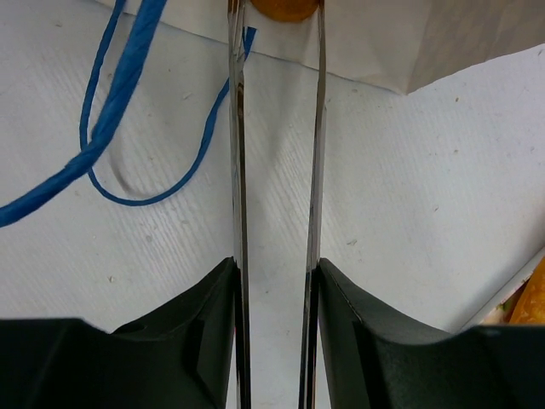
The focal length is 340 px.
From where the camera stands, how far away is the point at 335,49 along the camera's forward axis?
8.11 inches

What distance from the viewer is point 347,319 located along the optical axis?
0.085m

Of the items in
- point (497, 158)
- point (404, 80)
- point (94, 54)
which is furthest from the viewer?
point (497, 158)

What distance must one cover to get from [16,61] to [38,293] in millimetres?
138

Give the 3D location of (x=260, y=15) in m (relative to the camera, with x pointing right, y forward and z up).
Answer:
(-0.011, 0.198, 0.115)

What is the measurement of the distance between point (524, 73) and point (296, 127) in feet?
0.546

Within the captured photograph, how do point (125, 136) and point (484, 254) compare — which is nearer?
point (125, 136)

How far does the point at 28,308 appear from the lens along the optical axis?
0.684 feet

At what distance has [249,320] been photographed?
9.16 inches

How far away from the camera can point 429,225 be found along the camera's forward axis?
0.240m

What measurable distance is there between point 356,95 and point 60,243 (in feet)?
0.684

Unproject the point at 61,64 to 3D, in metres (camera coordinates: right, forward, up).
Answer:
(-0.125, 0.190, 0.083)

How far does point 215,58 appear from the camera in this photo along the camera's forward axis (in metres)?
0.201

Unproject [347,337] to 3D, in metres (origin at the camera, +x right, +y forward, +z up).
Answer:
(0.017, 0.084, -0.032)

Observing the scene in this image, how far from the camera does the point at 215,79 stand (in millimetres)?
203

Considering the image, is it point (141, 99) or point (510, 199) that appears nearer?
point (141, 99)

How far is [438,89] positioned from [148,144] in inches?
7.59

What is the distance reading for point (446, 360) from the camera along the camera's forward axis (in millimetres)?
40

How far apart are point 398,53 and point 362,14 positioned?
0.107ft

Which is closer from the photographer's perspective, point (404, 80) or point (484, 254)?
point (404, 80)

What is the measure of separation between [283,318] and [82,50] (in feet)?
0.684

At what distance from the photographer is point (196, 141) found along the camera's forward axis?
0.681 ft

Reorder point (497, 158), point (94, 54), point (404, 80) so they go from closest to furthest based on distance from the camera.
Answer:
point (94, 54), point (404, 80), point (497, 158)
